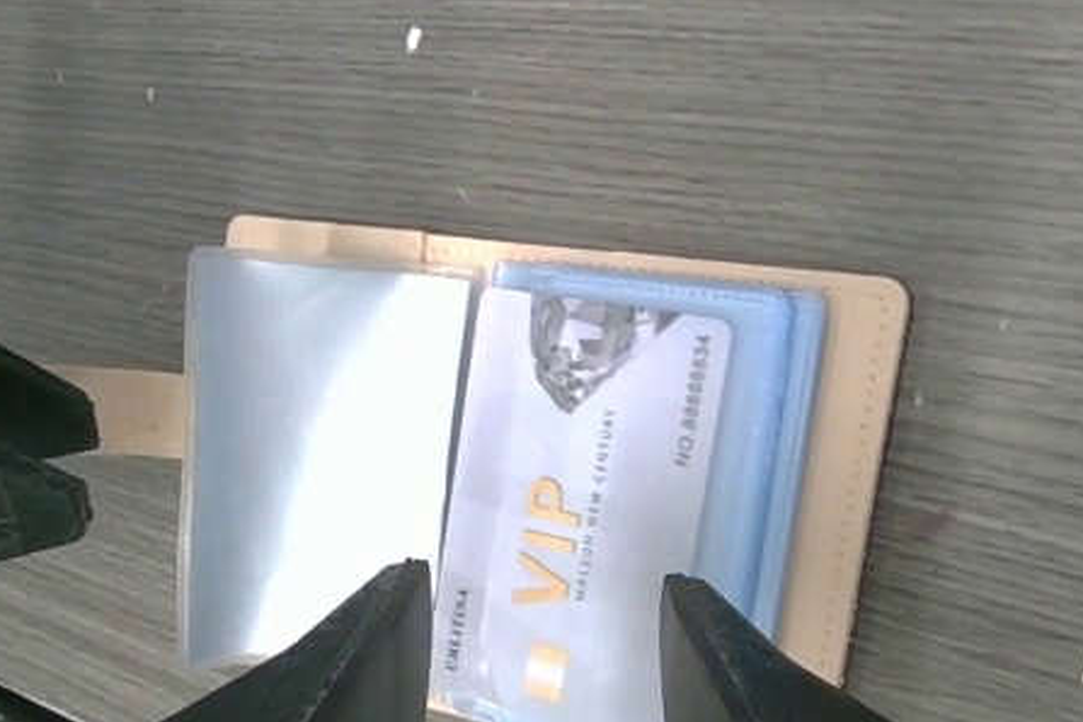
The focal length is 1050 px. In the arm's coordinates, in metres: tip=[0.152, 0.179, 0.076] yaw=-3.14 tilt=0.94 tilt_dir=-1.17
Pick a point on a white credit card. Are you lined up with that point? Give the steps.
White credit card: at (597, 379)
Going straight down, the gripper lands at: (698, 550)
Gap right in the image ≈ -0.018 m
Gap up in the image ≈ 0.034 m
Image right, in the arm's axes = (cos(yaw), sin(yaw)) = (cos(-3.14), sin(-3.14)) = (-1.000, -0.002)
Image up, in the arm's axes = (-sin(yaw), cos(yaw)) = (0.002, -1.000)
Move = gap right × image right + gap up × image up = -0.018 × (-1.000, -0.002) + 0.034 × (0.002, -1.000) = (0.018, -0.034) m
Target = tip + move = (0.152, 0.179) + (0.018, -0.034) = (0.170, 0.145) m
Length of the move = √(0.018² + (-0.034)²) = 0.038 m
Lined up (within 0.02 m)? 0.038 ≥ 0.02, so no
